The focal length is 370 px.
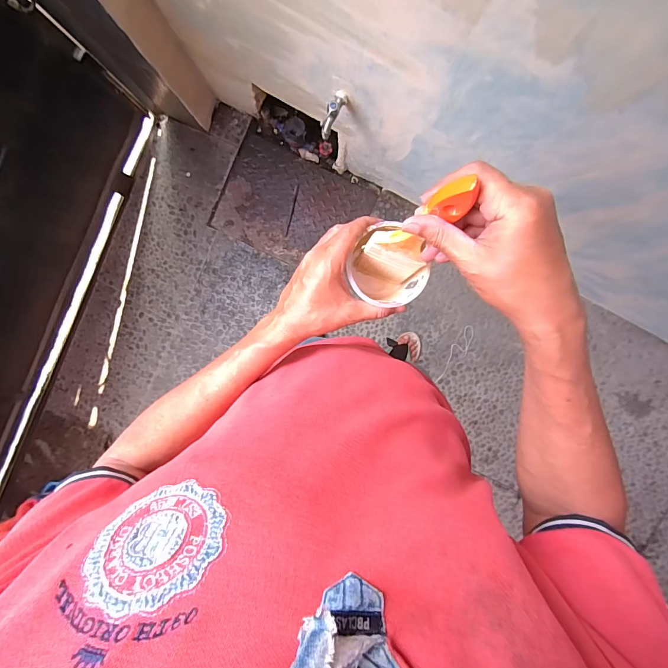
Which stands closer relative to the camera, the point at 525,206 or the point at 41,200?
the point at 525,206

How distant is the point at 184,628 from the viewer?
159mm

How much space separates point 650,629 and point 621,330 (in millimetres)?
1389

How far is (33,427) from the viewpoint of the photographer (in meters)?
1.607

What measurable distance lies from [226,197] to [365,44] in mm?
863

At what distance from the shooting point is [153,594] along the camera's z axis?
0.558 ft

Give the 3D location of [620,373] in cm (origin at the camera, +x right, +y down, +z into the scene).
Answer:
(105.2, 14.7, 135.8)

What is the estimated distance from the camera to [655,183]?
649 mm

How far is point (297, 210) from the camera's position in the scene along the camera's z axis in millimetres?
1401

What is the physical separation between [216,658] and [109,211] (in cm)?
171.2

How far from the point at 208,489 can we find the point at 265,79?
1.173m

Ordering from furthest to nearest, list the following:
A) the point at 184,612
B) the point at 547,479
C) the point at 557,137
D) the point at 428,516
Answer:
the point at 557,137
the point at 547,479
the point at 428,516
the point at 184,612

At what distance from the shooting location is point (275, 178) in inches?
54.99

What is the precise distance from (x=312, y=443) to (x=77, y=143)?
4.678 feet

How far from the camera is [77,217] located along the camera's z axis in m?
1.361

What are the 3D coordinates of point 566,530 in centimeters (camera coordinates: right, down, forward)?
(20.1, 17.0, 32.0)

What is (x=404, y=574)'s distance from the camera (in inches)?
7.52

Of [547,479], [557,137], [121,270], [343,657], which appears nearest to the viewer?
[343,657]

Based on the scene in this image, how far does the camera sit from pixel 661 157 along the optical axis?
0.585m

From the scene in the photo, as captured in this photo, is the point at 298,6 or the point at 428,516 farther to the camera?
the point at 298,6

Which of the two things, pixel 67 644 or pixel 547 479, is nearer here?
pixel 67 644

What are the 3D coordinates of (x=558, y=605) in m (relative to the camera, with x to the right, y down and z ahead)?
(0.151, 0.182, 0.248)

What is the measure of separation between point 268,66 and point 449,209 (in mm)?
982
